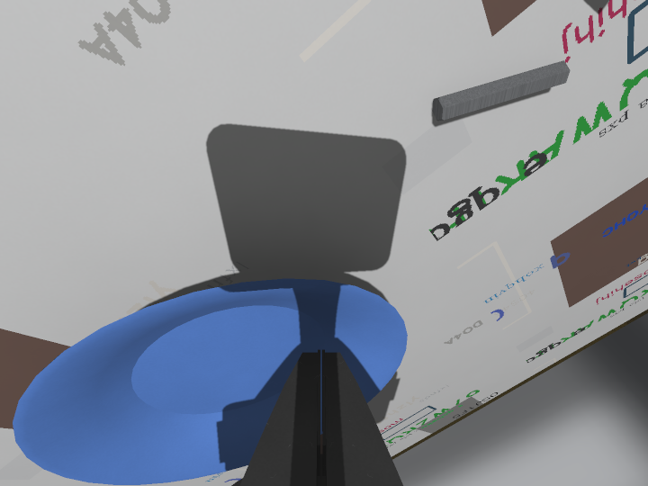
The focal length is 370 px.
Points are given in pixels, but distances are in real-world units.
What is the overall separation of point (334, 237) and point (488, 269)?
3.56 inches

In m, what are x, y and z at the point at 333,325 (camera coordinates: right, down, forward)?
(0.004, 0.034, 0.155)

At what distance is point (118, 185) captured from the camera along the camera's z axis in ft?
0.305

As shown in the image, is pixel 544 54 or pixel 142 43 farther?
pixel 544 54

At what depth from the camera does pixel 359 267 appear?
14.6 centimetres

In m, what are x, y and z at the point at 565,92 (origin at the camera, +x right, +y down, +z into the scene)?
(0.077, -0.048, 0.119)

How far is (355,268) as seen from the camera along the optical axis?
146 mm

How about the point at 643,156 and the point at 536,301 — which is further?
the point at 536,301

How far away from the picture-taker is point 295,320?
14.9cm

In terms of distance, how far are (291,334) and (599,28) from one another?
0.471 feet

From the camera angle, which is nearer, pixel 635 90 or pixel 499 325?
pixel 635 90

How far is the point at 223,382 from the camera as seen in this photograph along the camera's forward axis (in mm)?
163

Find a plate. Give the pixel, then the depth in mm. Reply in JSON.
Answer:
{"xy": [197, 379], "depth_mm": 155}

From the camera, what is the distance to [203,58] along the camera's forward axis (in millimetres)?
80

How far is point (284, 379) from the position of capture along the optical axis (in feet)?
0.587

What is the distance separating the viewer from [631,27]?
110 mm

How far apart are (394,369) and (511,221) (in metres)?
0.083

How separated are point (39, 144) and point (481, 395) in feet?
1.119
